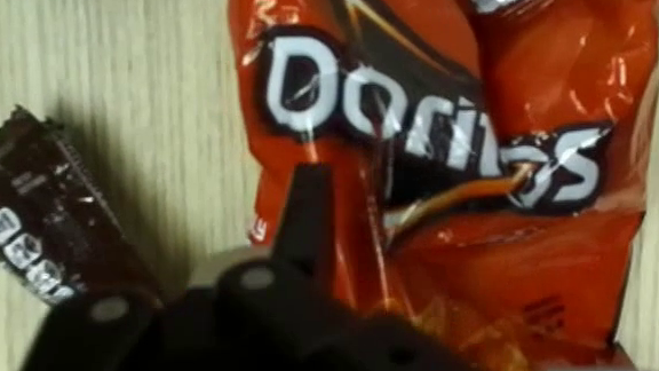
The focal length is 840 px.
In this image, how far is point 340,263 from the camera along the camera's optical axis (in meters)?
0.178

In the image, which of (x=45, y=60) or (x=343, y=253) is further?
(x=45, y=60)

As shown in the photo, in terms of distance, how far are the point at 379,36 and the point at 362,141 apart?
0.022 meters

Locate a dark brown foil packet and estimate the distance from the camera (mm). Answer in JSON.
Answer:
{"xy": [50, 210], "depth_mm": 236}

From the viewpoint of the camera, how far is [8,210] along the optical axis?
23.3 centimetres

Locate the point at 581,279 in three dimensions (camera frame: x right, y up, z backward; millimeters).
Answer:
(64, -24, -211)

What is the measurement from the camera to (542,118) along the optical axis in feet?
0.588

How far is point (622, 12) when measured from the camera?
0.588 feet

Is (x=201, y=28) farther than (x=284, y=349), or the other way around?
(x=201, y=28)

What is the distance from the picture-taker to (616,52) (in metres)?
0.178

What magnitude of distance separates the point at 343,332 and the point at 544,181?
9.3 cm

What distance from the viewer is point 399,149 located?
0.175 m

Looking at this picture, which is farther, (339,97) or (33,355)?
(339,97)

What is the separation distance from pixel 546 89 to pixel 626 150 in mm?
23

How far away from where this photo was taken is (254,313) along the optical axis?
0.112 metres

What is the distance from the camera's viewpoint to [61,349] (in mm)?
106

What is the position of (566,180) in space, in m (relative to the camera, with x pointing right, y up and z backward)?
(0.052, 0.001, -0.180)

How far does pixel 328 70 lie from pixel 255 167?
81 mm
